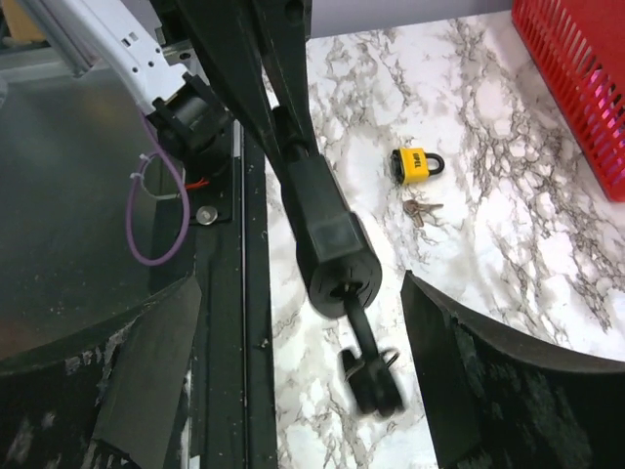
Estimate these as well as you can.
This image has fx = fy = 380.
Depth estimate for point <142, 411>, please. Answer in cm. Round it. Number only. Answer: 10
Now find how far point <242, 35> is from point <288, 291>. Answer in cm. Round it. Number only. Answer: 36
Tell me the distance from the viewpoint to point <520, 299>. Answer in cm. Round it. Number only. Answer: 45
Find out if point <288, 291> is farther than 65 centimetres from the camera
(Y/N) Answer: N
